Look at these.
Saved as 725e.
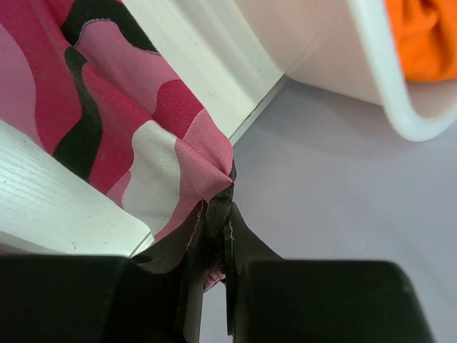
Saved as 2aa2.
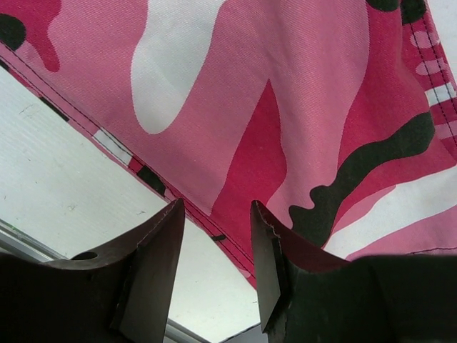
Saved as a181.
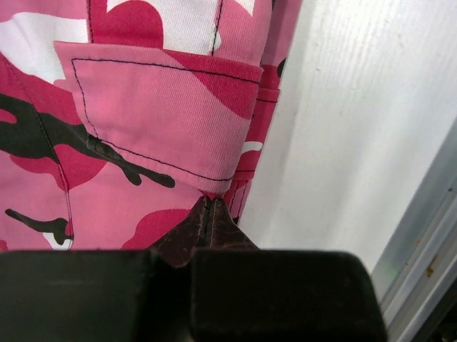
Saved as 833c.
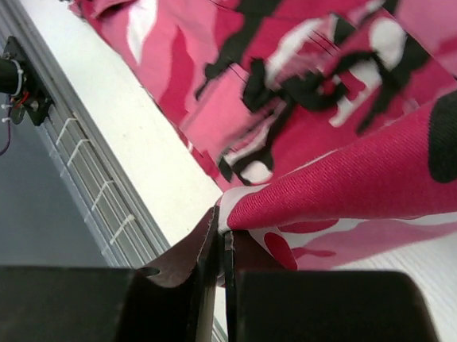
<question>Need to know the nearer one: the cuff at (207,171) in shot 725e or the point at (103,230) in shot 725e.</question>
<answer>the cuff at (207,171) in shot 725e</answer>
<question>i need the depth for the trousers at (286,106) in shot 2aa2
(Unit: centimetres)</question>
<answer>approx. 16.6 cm</answer>
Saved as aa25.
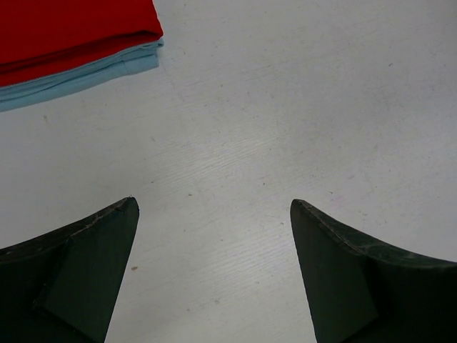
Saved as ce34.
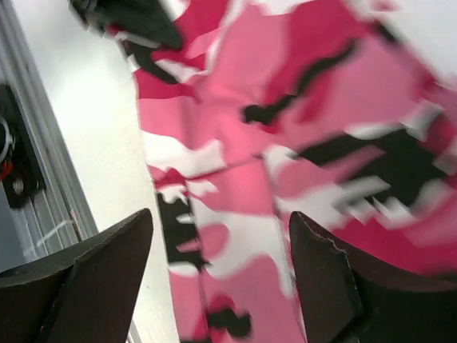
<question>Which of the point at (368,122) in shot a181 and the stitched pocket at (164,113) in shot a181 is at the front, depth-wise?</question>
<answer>the stitched pocket at (164,113) in shot a181</answer>
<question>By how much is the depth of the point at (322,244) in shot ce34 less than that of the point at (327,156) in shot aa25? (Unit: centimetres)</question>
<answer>28.0 cm</answer>
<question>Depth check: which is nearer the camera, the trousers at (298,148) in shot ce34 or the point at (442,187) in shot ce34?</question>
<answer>the point at (442,187) in shot ce34</answer>
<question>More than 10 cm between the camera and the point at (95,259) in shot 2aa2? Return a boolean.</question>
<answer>false</answer>
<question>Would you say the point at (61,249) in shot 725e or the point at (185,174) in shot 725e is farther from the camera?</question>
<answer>the point at (61,249) in shot 725e</answer>
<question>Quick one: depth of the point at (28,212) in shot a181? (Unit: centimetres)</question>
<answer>approx. 22.6 cm</answer>
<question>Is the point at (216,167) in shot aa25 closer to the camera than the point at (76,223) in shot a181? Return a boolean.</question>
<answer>false</answer>
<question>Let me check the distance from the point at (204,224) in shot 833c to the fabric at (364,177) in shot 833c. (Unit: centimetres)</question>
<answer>approx. 6.0 cm</answer>
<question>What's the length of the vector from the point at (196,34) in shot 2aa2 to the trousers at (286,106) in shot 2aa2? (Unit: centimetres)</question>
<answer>approx. 6.5 cm</answer>
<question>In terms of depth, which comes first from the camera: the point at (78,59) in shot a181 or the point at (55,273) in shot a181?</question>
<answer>the point at (55,273) in shot a181</answer>
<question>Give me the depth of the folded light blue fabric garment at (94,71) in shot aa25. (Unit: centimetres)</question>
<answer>approx. 32.5 cm</answer>
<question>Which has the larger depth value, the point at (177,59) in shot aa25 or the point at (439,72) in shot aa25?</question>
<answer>the point at (439,72) in shot aa25</answer>
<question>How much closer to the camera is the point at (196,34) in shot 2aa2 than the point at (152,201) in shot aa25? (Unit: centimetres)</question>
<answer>18.6 cm</answer>
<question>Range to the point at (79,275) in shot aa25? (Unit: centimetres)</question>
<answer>approx. 9.1 cm</answer>
